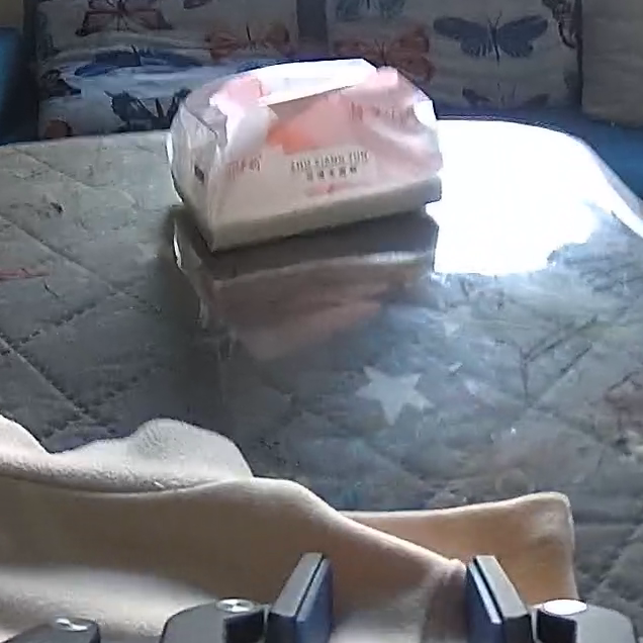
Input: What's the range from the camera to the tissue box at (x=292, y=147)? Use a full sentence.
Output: The camera sees the tissue box at (x=292, y=147) at a depth of 32.6 centimetres.
